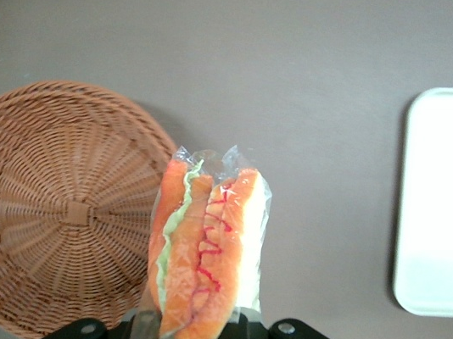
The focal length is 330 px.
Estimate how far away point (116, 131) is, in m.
0.38
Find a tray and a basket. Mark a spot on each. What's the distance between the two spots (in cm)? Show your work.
Tray: pixel (446, 202), depth ≈ 38.4 cm
Basket: pixel (52, 208), depth ≈ 39.0 cm
Gap in the image plane ≈ 46.7 cm
Depth gap = 39.0 − 38.4 = 0.6 cm
Straight-line distance = √(gap in the image plane² + depth gap²) = √(46.7² + 0.6²) = 46.7 cm
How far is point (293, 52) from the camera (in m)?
0.38
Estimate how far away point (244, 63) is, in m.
0.38
